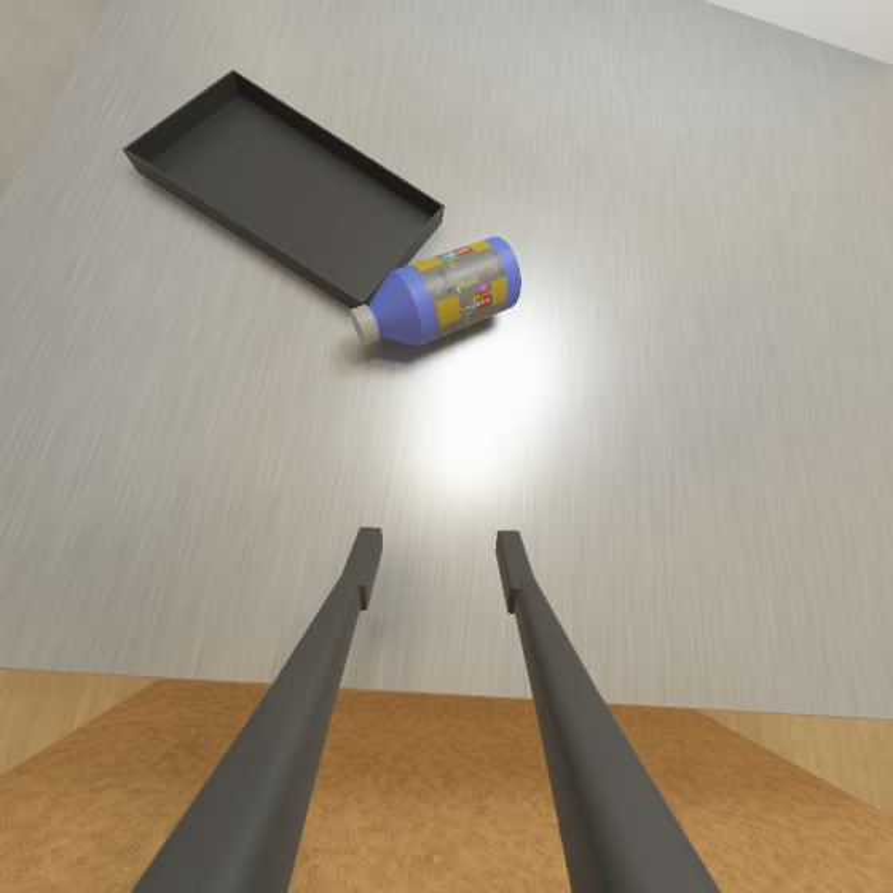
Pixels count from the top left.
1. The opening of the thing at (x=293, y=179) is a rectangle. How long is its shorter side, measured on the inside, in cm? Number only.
14
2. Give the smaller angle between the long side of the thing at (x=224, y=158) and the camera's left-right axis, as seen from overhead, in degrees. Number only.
31
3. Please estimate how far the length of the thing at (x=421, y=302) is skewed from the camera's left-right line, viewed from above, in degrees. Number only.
29
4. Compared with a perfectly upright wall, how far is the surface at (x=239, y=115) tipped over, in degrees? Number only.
90
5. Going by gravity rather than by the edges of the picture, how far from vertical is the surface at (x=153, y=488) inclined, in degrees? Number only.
90
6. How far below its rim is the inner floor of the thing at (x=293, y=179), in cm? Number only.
2
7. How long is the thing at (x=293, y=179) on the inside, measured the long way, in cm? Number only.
25
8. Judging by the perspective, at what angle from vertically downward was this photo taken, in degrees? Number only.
17
